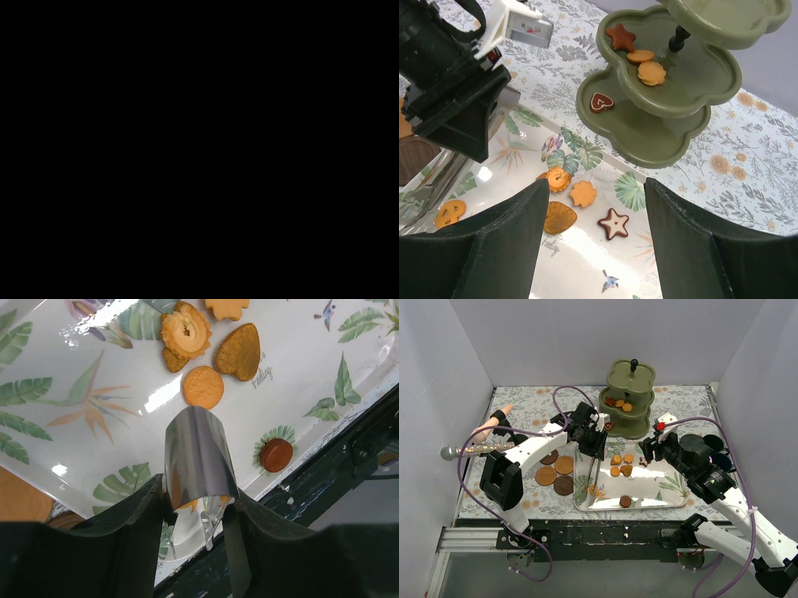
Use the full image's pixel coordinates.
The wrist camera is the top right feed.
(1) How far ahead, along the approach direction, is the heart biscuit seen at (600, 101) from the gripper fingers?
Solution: 31.3 cm.
